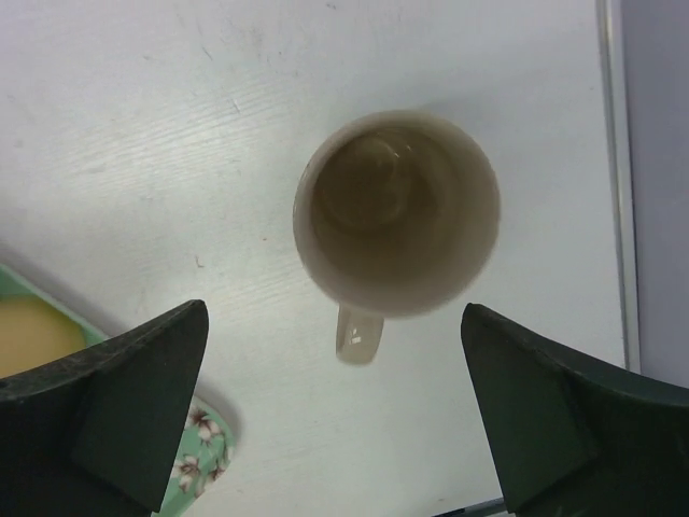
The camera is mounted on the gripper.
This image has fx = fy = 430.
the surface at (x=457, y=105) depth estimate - 30 cm
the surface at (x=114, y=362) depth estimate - 9 cm
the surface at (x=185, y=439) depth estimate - 36 cm
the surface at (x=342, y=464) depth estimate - 39 cm
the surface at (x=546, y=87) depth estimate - 30 cm
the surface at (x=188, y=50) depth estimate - 28 cm
